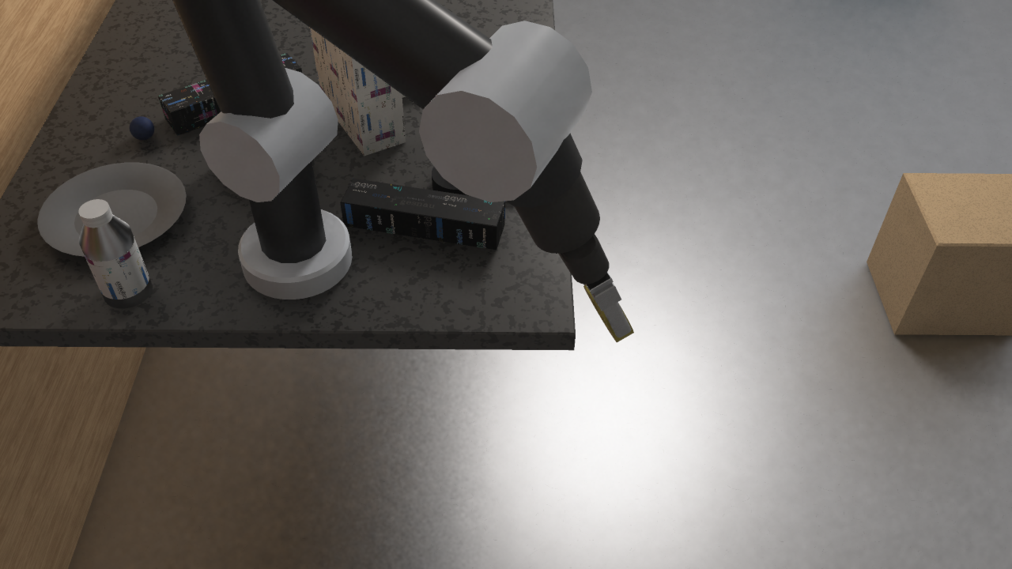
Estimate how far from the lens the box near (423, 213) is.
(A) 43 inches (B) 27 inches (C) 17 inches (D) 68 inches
(A) 43 inches
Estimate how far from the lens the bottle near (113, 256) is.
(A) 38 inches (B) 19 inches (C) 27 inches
(A) 38 inches
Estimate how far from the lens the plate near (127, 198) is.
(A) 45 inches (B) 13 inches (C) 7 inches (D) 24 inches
(A) 45 inches
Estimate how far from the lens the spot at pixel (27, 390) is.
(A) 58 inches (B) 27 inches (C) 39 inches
(A) 58 inches
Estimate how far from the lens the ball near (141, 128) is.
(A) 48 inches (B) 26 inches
(A) 48 inches
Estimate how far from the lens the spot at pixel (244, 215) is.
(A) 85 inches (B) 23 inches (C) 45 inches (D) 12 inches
(C) 45 inches
